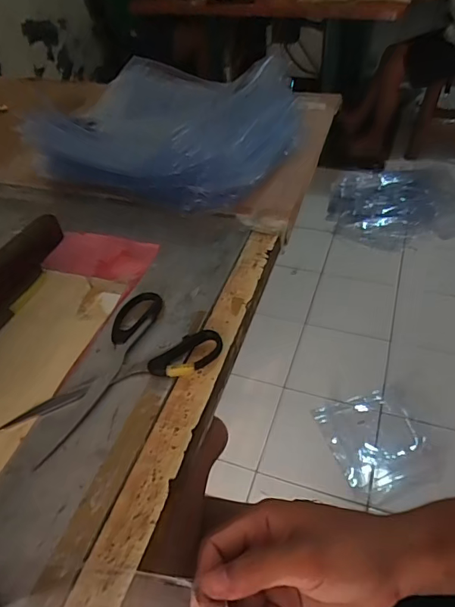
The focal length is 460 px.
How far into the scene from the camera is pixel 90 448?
1.177ft

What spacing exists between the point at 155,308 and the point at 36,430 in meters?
0.16

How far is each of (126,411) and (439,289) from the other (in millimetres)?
1773

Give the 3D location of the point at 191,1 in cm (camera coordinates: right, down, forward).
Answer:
(-17.6, -147.4, 222.0)

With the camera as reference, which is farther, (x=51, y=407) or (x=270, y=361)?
(x=270, y=361)

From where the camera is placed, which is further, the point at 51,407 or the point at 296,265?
the point at 296,265

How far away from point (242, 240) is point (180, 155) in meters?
0.12

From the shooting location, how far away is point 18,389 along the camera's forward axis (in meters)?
0.40

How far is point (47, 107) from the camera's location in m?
0.95

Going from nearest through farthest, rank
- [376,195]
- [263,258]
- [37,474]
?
[37,474] < [263,258] < [376,195]

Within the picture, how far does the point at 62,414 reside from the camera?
382 mm

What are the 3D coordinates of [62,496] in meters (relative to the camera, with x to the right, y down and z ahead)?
(-0.121, 0.141, 0.332)

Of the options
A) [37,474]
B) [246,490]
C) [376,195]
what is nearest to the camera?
[37,474]

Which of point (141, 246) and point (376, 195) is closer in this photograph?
point (141, 246)

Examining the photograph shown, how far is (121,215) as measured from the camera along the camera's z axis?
24.69 inches

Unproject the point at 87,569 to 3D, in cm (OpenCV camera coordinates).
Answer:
(-9.2, 17.4, 29.8)

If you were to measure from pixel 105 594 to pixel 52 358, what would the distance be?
8.26 inches

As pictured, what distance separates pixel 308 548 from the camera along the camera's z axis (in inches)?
10.86

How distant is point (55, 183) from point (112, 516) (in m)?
0.50

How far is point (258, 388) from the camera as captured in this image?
150.3cm

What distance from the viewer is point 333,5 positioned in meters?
2.28

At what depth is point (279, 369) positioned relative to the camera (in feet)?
5.05

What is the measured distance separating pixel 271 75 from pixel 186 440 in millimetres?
528
